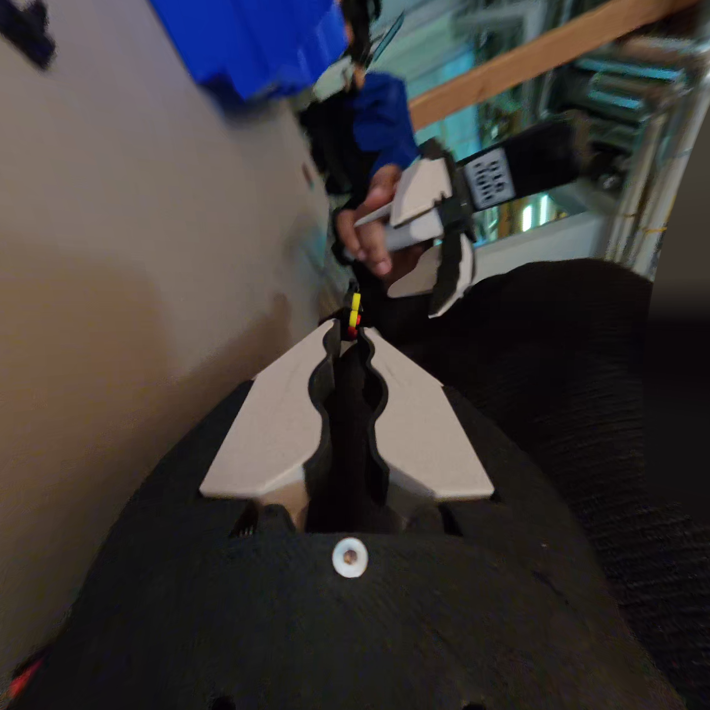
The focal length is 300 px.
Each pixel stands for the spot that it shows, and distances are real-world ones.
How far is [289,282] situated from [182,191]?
0.11 metres

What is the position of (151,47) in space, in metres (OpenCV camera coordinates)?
(-0.114, -0.172, 0.166)

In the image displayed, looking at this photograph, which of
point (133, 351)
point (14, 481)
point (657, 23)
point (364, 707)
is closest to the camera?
point (364, 707)

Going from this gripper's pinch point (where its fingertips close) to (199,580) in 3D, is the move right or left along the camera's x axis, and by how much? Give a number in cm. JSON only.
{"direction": "left", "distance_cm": 2.5}

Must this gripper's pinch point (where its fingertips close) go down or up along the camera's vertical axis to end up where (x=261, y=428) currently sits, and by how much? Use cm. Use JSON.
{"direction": "down", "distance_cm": 3.4}

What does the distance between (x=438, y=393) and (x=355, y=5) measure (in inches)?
62.11

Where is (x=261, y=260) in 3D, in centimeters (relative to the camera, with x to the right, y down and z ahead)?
(-7.0, -7.0, 22.1)

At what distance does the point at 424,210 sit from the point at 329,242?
30.1 cm

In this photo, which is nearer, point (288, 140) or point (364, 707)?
point (364, 707)

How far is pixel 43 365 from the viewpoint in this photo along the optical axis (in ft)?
0.27

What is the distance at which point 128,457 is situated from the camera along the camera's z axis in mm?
98

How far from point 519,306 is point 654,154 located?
2854mm

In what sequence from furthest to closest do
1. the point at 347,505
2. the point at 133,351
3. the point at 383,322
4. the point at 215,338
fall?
the point at 383,322 > the point at 347,505 > the point at 215,338 > the point at 133,351

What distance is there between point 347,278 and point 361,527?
369 millimetres

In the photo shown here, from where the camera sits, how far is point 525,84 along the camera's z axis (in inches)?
123.19

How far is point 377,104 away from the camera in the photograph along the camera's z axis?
2011mm

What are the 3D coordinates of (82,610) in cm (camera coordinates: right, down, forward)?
(-4.4, 4.1, 4.8)

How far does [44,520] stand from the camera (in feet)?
0.25

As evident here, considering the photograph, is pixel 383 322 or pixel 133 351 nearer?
pixel 133 351

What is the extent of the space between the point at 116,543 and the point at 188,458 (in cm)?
1.9

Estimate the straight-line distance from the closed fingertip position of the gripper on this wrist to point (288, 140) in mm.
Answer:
348

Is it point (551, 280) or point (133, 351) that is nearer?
point (133, 351)

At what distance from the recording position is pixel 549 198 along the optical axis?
3.25m

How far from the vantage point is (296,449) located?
0.07m

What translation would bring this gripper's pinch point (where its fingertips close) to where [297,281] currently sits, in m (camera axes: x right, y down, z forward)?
(-0.054, -0.054, 0.124)

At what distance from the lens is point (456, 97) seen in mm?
2162

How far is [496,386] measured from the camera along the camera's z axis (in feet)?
0.82
